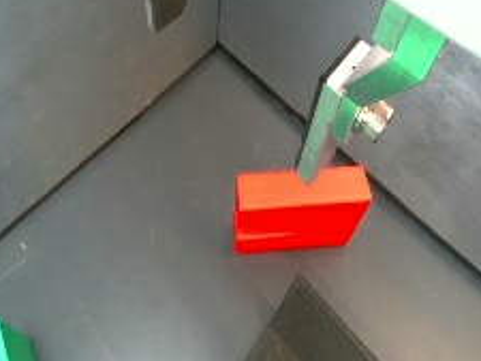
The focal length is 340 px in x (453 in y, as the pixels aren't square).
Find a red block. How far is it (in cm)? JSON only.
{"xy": [274, 210], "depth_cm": 24.9}
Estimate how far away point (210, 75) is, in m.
0.395
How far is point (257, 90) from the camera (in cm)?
38.4
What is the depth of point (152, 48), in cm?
36.4
